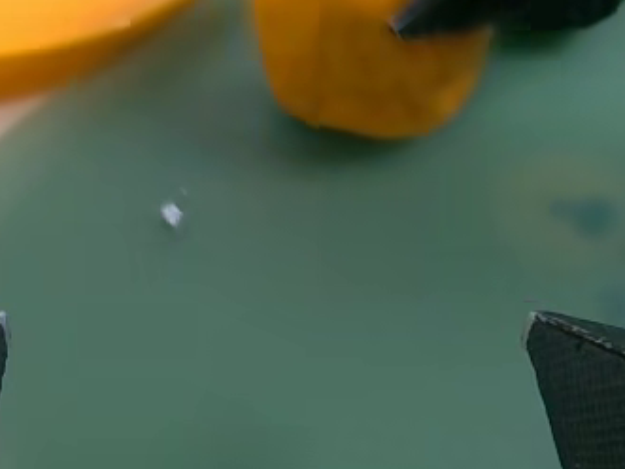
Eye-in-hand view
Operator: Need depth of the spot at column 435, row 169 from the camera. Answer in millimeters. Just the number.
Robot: 221
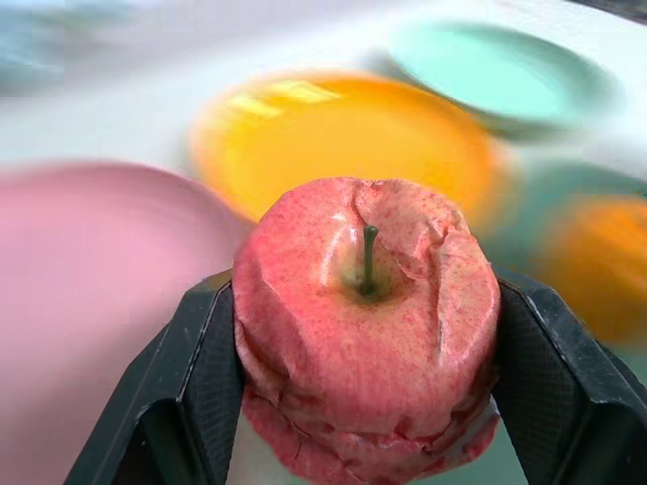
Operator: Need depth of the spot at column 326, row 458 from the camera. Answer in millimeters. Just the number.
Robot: 75
